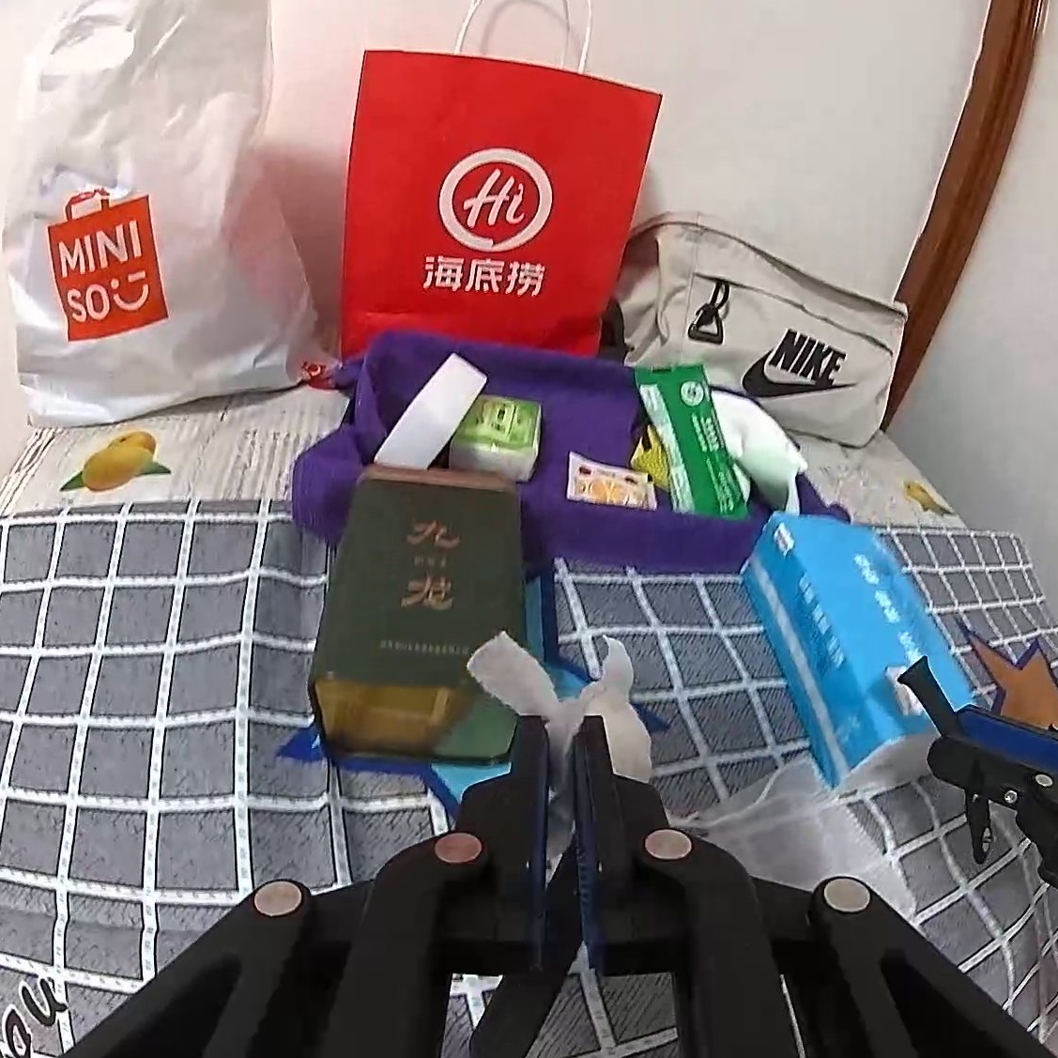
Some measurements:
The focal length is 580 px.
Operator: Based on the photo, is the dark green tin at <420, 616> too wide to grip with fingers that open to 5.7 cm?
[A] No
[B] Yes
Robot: [B]
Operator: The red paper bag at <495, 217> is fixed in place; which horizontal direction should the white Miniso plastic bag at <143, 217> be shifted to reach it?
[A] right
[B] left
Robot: [A]
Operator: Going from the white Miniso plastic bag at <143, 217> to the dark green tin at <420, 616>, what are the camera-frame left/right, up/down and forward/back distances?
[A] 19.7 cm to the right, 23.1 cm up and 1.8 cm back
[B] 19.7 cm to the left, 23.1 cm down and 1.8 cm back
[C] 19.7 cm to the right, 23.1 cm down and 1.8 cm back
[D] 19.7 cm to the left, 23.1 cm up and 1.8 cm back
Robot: [C]
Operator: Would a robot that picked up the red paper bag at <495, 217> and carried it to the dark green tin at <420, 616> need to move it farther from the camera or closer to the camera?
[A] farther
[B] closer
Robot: [B]
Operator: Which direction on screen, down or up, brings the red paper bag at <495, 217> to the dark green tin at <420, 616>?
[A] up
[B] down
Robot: [B]
